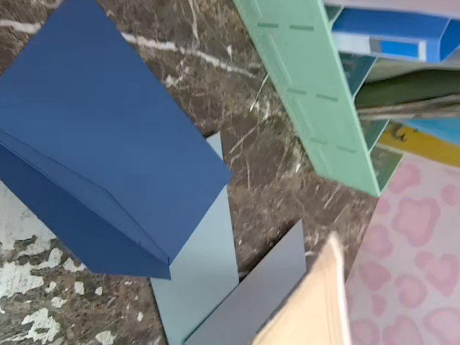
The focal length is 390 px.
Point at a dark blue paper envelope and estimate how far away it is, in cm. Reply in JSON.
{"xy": [91, 129], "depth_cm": 29.1}
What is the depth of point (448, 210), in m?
0.715
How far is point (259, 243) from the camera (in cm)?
49.4
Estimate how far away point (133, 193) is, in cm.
33.2
